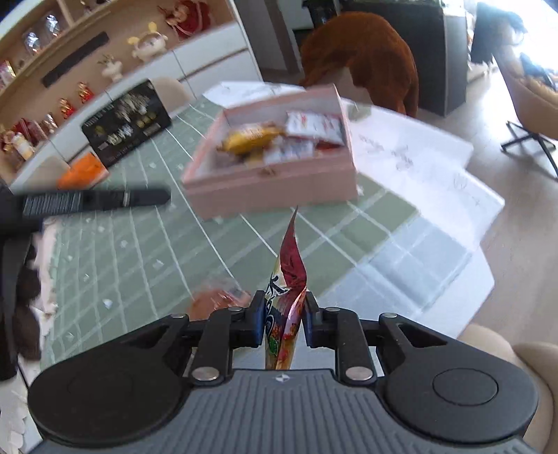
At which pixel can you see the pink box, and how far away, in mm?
(272, 189), 281 mm

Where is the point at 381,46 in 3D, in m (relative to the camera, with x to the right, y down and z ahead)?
(0.346, -0.656, 0.681)

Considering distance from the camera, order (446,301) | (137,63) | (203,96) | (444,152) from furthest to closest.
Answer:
(137,63) > (203,96) > (444,152) > (446,301)

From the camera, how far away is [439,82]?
4.647 ft

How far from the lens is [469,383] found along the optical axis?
43 millimetres

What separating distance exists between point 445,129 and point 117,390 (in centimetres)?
207.6

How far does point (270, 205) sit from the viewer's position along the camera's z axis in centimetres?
30.1

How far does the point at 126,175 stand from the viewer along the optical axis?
52.5 cm

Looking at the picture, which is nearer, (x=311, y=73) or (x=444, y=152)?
(x=444, y=152)

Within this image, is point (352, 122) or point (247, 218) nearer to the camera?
point (247, 218)

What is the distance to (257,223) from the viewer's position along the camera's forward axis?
0.994ft

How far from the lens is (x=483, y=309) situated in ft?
2.591

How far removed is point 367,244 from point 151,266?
26.7cm

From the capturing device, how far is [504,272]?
2.753ft

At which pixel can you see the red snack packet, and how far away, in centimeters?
(291, 265), 12.4 centimeters

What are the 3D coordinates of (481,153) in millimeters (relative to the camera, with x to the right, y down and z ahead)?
(1317, -541, 1285)

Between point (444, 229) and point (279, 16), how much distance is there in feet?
11.100

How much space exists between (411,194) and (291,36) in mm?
3259

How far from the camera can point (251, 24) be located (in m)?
2.644
